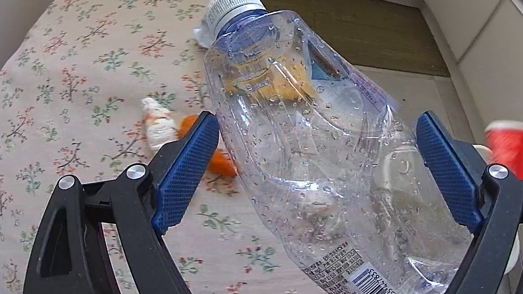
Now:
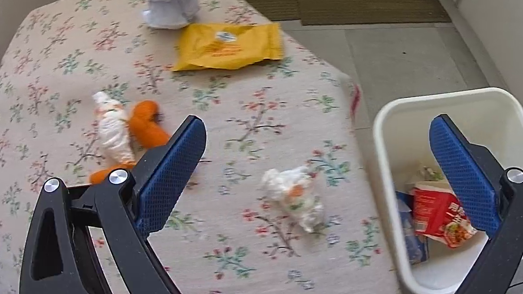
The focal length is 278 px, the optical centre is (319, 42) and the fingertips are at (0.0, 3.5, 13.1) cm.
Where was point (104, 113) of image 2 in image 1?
[156, 119]
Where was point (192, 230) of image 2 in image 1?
[229, 230]
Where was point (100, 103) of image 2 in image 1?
[151, 109]
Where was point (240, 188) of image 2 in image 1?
[274, 199]
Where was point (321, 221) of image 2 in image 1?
[338, 232]
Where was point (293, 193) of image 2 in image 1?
[324, 208]
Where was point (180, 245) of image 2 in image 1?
[216, 242]
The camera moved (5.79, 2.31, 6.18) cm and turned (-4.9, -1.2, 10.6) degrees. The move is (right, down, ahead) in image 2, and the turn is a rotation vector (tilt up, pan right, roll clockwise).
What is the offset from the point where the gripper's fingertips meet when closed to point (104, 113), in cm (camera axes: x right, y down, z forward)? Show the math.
In image 1: (156, 119)
Lens distortion: too large to triangulate
Estimated depth: about 21.2 cm
Right of the camera: about -21.8 cm
Down from the camera: about 7.2 cm
Offset = (right, down, depth) - fingertips = (-21.8, 7.2, 21.2) - (0.0, 3.5, 13.1) = (-21.8, 3.7, 8.1) cm
Between the fingers? no
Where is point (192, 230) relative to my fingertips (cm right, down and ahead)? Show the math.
In image 1: (229, 230)
Lens distortion: too large to triangulate
Estimated depth: about 17.9 cm
Right of the camera: about -10.9 cm
Down from the camera: about 16.1 cm
Offset = (right, down, depth) - fingertips = (-10.9, 16.1, 17.9) - (0.0, 3.5, 13.1) = (-10.9, 12.6, 4.8) cm
Between the fingers? no
